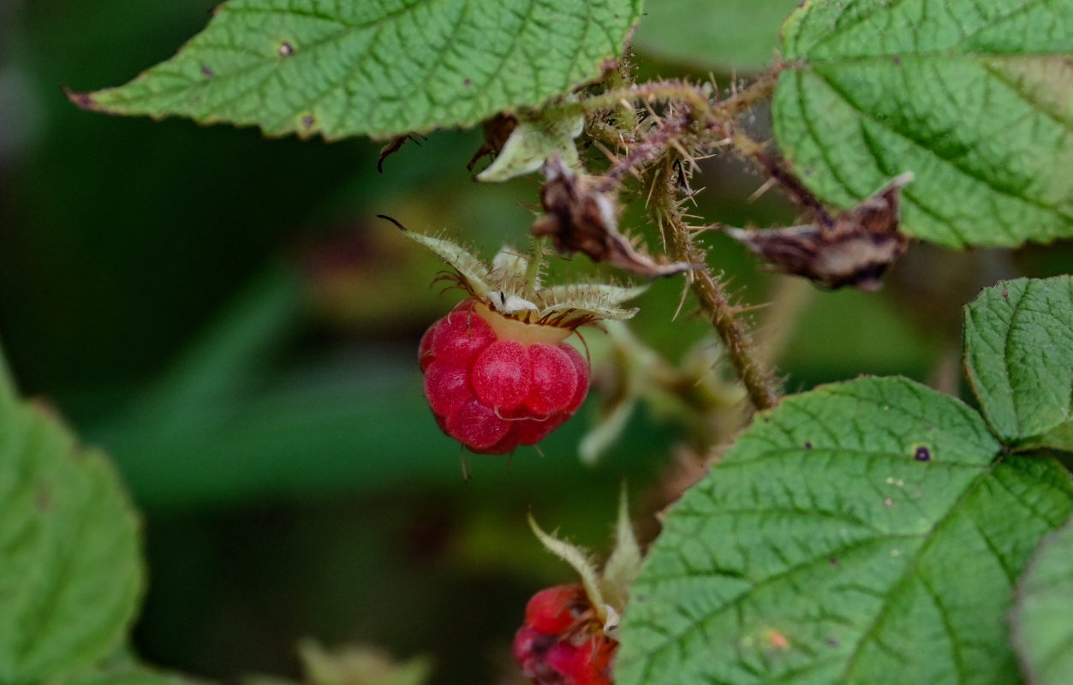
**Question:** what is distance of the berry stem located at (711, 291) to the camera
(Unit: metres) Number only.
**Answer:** 0.132

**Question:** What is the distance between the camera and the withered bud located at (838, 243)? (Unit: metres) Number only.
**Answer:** 0.115

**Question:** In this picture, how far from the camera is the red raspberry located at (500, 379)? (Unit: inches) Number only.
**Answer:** 5.1

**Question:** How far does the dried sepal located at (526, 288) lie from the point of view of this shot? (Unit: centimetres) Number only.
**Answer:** 13.3

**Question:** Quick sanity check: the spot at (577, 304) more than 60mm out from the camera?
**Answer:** Yes

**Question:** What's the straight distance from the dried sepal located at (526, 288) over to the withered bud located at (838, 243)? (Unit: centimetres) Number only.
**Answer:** 2.9

